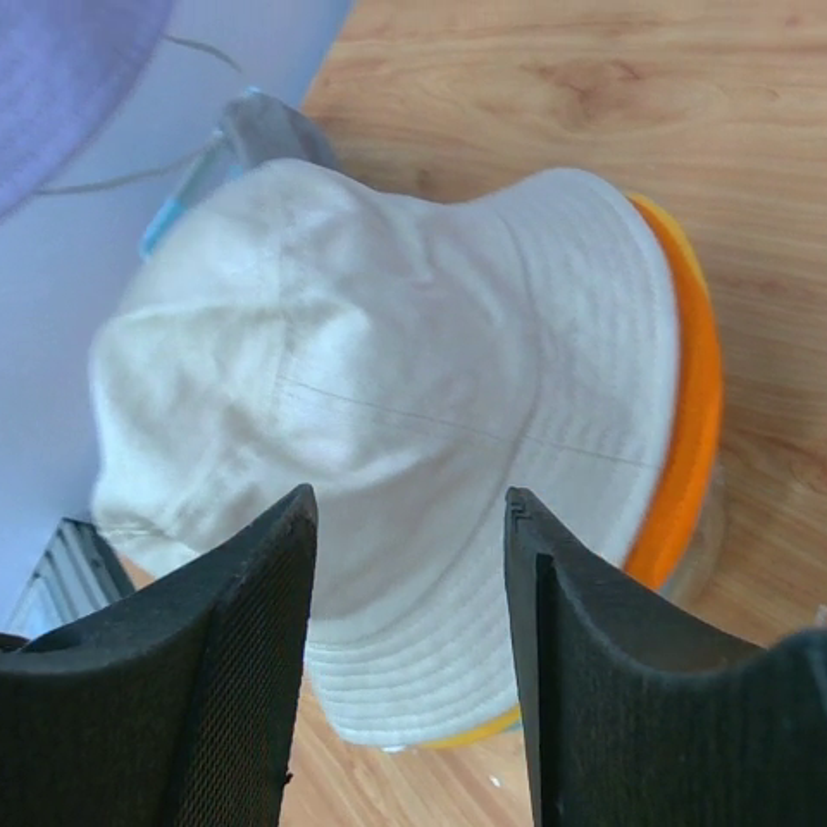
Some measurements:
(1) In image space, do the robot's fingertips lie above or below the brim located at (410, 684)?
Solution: Above.
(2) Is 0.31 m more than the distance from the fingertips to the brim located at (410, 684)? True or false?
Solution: True.
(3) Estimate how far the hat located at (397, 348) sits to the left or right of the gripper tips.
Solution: 0.007 m to the left.
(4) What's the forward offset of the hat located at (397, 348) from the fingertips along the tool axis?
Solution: 0.069 m.
